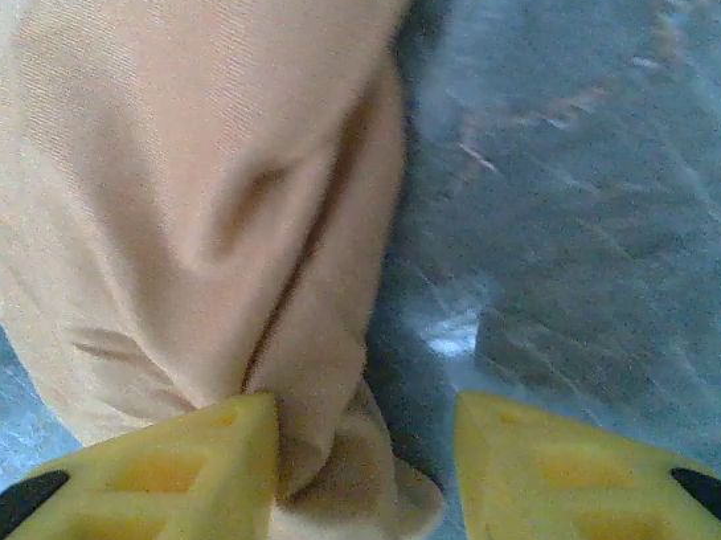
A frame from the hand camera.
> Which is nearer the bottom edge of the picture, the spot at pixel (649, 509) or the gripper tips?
the spot at pixel (649, 509)
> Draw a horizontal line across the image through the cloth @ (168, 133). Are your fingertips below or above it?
below
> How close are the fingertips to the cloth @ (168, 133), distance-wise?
around 2.4 in
